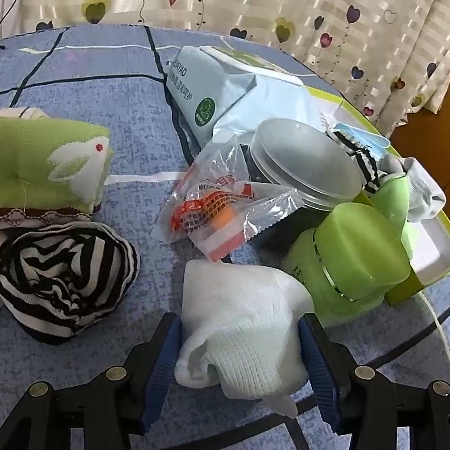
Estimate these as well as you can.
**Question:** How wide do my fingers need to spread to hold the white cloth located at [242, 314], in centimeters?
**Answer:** My estimate is 4.7 centimeters.

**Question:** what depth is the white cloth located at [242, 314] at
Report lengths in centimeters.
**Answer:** That's 10.3 centimeters.

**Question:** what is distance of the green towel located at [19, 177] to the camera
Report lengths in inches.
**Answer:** Close to 3.6 inches.

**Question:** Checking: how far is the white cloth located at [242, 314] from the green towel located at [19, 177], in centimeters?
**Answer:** Estimated: 11.6 centimeters.

